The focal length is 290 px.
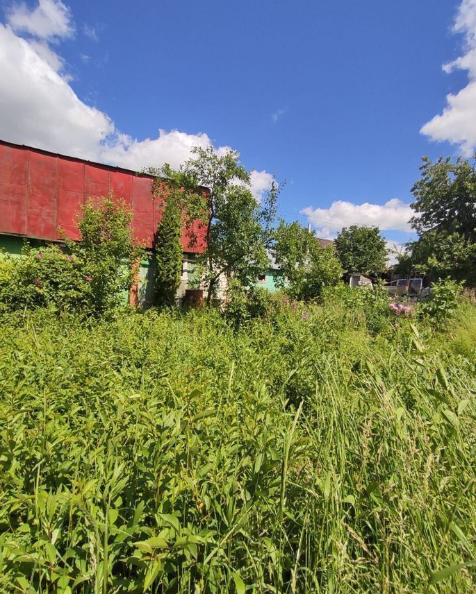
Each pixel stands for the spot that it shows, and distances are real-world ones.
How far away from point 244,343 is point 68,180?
9.92 meters

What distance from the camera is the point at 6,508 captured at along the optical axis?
98 centimetres

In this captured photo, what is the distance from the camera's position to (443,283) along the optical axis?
6.67m

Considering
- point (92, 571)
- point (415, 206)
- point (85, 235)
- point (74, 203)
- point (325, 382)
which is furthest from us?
point (415, 206)

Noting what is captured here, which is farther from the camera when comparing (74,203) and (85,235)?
(74,203)

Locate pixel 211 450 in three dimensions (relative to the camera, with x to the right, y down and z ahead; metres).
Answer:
(-0.12, 0.71, 1.33)

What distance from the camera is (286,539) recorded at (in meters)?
1.00

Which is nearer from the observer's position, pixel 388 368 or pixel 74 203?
pixel 388 368

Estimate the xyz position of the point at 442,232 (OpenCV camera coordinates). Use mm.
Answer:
(14299, -4513, 20167)

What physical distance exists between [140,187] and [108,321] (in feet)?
24.3

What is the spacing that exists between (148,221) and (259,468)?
1158 cm

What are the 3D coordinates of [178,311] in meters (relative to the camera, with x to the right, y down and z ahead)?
(-1.51, 0.36, 7.25)

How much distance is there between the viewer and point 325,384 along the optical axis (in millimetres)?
1716

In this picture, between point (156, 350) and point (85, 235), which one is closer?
point (156, 350)

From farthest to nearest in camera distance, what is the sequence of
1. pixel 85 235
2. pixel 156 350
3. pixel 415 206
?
pixel 415 206
pixel 85 235
pixel 156 350

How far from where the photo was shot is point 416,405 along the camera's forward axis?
156 cm

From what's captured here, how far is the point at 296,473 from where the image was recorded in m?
1.30

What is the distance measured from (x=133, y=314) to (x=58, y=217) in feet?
19.9

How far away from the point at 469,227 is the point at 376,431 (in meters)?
24.7

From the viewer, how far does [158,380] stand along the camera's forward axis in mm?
2212

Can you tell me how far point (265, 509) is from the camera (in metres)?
1.04

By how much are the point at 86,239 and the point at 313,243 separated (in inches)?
232

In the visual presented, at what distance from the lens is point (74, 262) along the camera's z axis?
6.49 metres
